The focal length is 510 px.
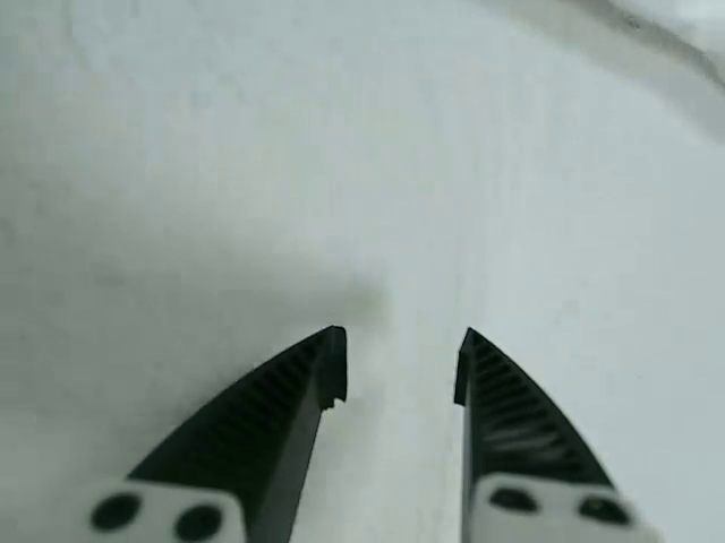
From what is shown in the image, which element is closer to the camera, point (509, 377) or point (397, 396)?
point (509, 377)

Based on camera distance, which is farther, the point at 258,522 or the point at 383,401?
the point at 383,401

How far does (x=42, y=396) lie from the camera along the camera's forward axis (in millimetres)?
128

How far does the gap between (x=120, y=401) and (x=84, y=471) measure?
1.9cm

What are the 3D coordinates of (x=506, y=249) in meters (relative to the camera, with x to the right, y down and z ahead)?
(0.042, -0.007, 0.163)

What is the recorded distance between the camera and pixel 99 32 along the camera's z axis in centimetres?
13.8

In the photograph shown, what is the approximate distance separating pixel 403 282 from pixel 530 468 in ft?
0.253

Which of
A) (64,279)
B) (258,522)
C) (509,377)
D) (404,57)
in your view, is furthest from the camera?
(404,57)

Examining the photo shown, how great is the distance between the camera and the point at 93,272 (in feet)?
0.439

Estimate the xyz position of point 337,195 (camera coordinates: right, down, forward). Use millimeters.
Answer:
(-11, -23, 151)

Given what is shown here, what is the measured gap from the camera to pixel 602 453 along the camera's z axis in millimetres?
165

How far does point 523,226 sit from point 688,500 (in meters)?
0.107

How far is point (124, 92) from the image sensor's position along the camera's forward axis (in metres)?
0.137

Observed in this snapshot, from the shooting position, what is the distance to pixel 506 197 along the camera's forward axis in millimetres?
164

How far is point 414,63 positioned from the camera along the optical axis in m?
0.161

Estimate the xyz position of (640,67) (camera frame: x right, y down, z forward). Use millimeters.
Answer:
(94, -72, 181)

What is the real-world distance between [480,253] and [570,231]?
3.3 cm

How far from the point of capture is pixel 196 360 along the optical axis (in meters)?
0.138

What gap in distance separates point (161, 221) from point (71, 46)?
52 millimetres

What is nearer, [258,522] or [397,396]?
[258,522]

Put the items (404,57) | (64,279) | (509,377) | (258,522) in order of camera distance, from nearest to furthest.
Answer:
(258,522), (509,377), (64,279), (404,57)

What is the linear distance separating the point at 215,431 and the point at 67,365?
0.202 feet

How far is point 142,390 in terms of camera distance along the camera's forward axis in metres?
0.134
